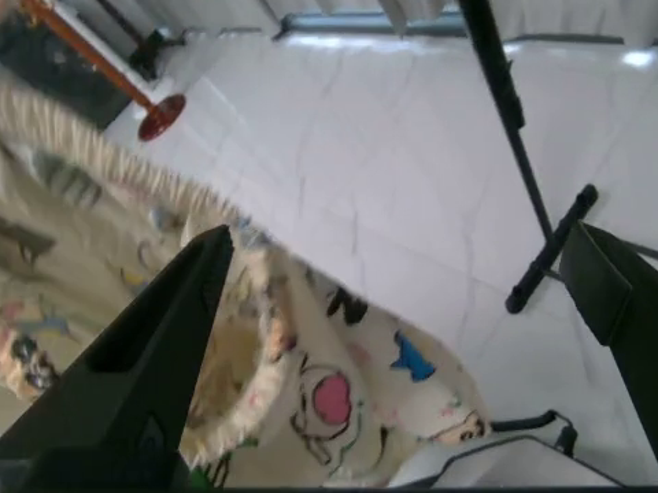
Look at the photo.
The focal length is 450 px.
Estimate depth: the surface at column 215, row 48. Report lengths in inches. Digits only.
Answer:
121.1
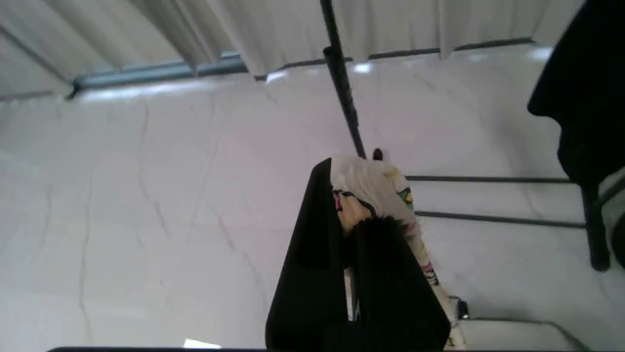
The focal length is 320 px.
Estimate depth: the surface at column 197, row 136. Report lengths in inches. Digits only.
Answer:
66.3
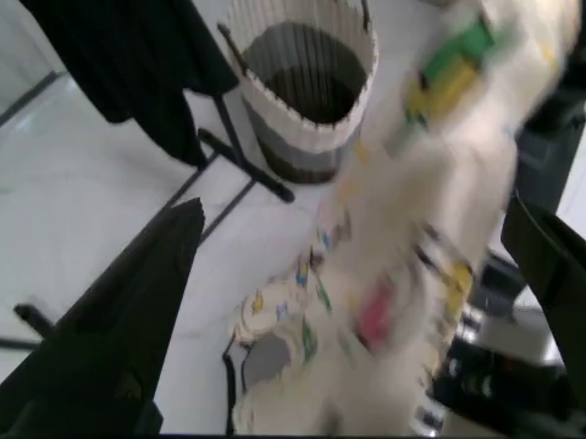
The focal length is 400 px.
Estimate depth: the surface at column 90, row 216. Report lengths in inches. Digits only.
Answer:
50.3
